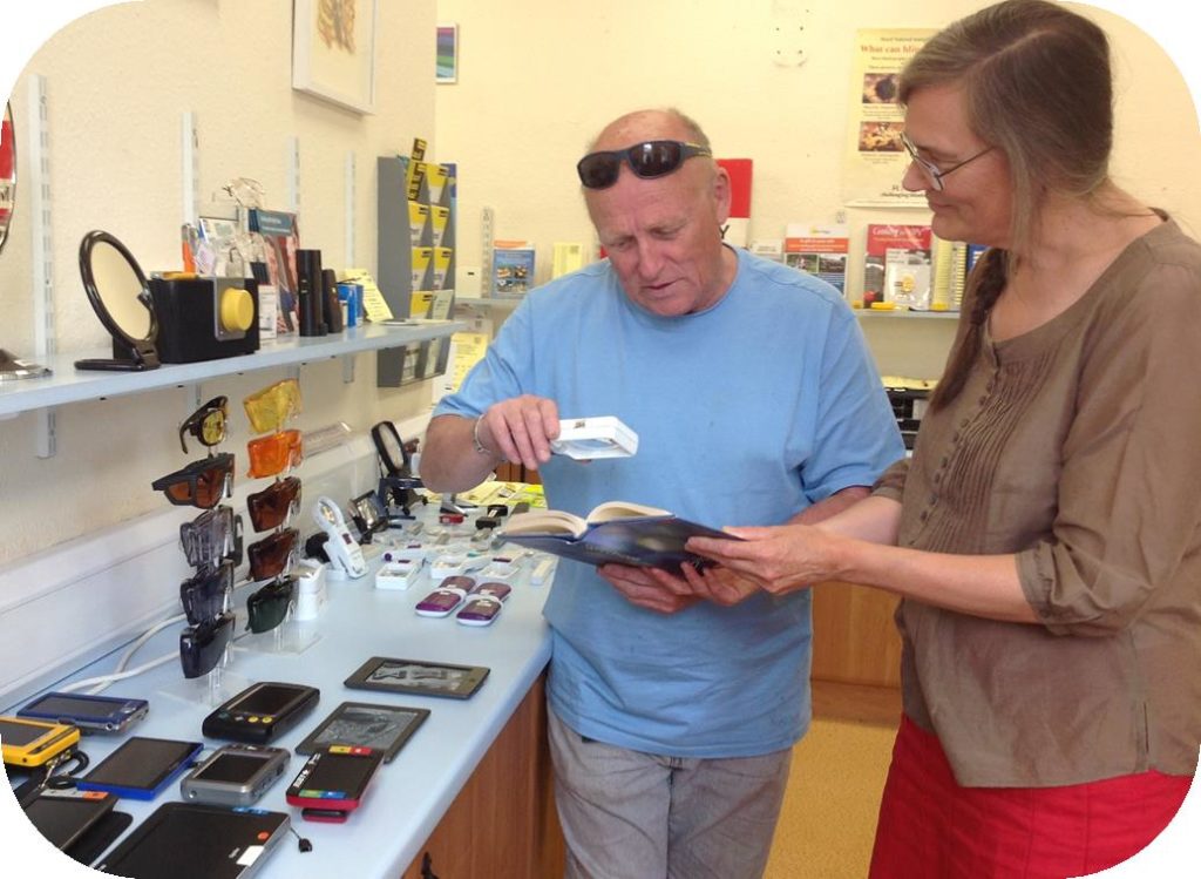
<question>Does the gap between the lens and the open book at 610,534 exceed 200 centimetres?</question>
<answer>No</answer>
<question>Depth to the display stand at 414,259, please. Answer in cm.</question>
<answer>227.6 centimetres</answer>
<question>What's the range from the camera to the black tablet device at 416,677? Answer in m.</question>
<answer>1.497 metres</answer>
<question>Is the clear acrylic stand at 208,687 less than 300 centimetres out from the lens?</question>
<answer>Yes</answer>
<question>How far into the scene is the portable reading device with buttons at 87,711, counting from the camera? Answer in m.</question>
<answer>1.368 metres</answer>
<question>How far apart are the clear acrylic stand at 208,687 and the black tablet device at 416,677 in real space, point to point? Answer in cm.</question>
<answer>21.5 centimetres</answer>
